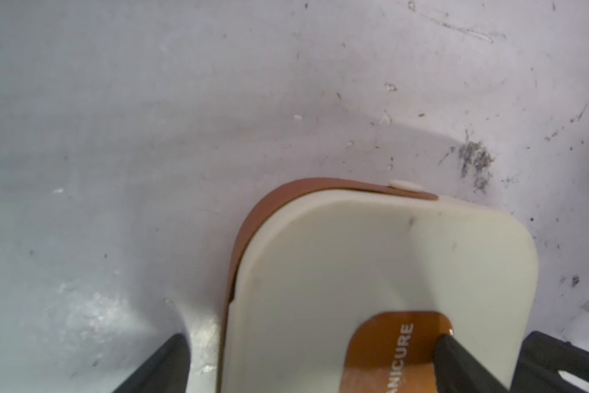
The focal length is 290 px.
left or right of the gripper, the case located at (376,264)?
I'm going with right.
